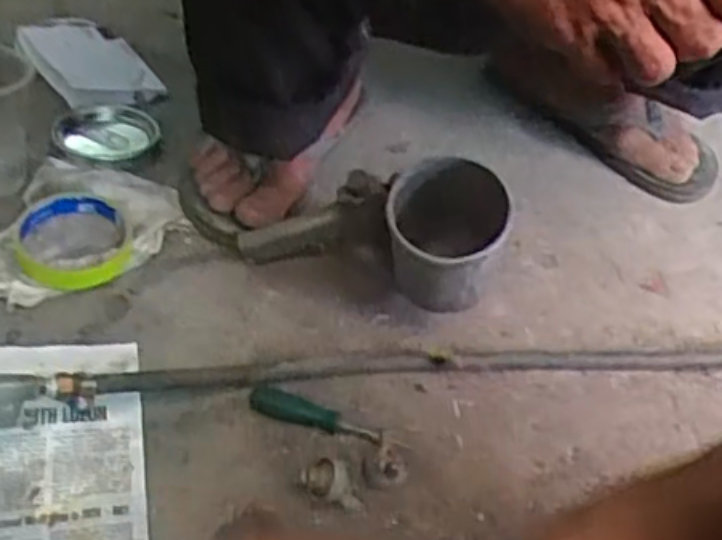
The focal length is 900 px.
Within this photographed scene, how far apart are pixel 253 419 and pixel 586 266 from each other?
0.35m

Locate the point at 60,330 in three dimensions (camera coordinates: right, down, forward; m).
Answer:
(-0.217, 0.044, 0.645)

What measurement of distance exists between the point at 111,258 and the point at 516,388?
32.5cm

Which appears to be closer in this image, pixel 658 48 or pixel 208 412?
pixel 658 48

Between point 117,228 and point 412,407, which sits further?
point 117,228

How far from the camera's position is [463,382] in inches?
26.15

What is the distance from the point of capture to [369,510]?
1.817ft

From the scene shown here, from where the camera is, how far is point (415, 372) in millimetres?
663

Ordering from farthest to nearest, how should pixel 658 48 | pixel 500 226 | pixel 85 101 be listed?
pixel 85 101
pixel 500 226
pixel 658 48

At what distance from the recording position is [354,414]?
0.61m

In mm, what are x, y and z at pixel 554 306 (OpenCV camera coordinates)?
(160, 30, 751)

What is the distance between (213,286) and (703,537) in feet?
1.51

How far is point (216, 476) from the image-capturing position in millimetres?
560

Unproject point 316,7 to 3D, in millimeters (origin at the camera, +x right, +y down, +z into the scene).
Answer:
(-31, -183, 629)

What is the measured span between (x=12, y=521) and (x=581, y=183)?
0.62m

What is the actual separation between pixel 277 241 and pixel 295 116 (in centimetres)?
10.3

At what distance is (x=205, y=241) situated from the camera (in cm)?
75.2

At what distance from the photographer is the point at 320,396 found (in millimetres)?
621

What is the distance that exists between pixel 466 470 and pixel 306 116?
28.2 cm

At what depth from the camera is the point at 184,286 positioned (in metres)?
0.70

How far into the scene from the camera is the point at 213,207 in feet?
2.50

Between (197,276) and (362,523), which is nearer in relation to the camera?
(362,523)

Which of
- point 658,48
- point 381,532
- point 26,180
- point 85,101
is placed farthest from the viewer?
point 85,101
